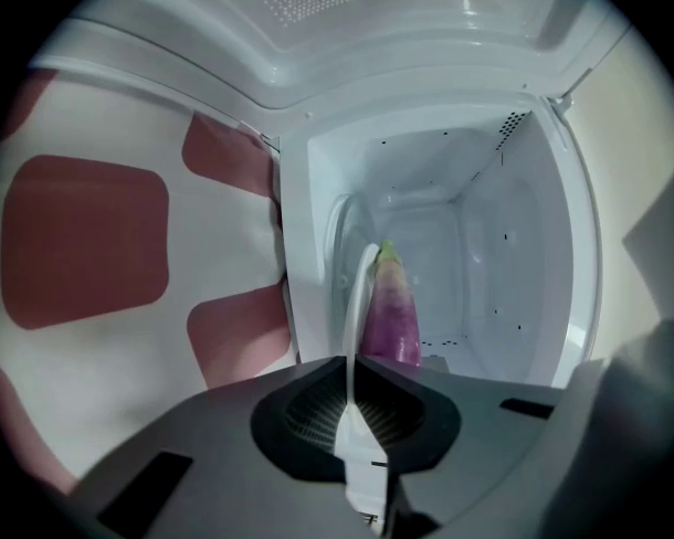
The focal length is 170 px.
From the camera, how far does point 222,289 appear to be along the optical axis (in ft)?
0.31

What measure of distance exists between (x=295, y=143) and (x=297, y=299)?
124 mm

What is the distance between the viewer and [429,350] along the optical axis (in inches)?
10.54

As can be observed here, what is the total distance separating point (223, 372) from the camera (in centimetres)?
8.4

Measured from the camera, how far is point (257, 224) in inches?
4.93

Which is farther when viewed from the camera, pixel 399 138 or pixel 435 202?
pixel 435 202

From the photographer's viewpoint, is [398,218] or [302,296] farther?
[398,218]

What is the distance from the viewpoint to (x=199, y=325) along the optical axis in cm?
7.7

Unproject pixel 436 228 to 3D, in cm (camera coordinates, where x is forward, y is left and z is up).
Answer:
(29.9, -20.1, 8.4)

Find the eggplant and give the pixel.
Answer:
[390,310]

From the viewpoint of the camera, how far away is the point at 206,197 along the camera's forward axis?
0.09 meters

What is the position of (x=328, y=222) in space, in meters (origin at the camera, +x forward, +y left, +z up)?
(0.137, 0.007, 0.039)

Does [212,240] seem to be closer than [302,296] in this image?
Yes

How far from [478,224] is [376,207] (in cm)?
18.5

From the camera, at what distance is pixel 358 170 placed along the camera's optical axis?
0.19 metres

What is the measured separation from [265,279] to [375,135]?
0.15 m

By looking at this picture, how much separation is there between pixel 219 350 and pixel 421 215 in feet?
1.21

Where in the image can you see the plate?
[354,317]

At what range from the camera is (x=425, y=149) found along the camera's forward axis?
0.509 ft
